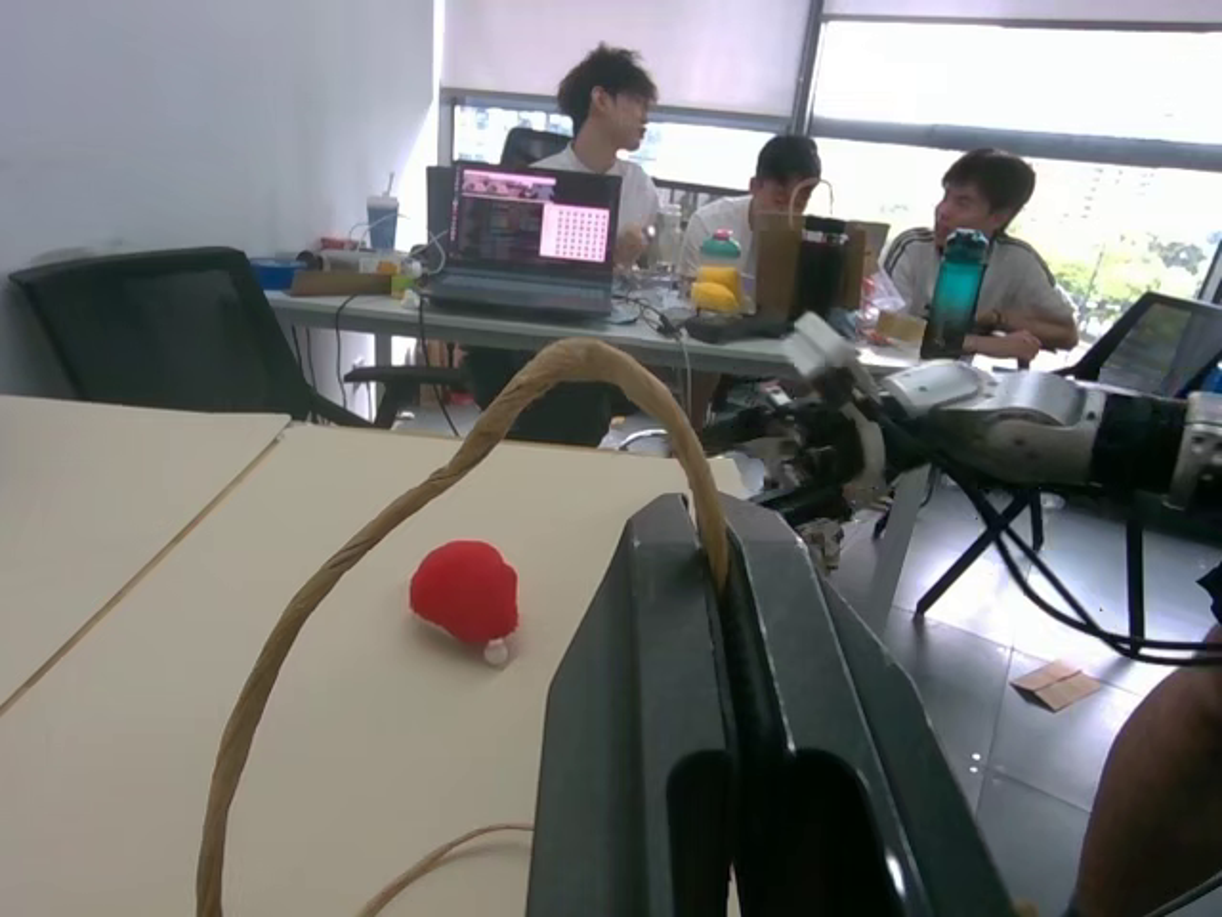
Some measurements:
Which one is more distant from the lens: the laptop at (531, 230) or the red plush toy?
The laptop

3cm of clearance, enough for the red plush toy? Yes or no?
No

